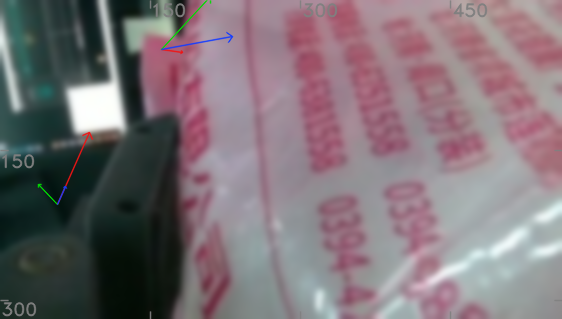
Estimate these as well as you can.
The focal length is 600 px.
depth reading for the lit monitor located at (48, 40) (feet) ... 6
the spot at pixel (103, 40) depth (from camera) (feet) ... 6
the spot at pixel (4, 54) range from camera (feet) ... 6
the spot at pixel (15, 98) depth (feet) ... 6
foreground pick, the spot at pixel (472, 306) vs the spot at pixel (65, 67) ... spot at pixel (472, 306)
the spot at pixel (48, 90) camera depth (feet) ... 6
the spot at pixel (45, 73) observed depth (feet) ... 6
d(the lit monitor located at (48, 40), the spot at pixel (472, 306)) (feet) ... 6
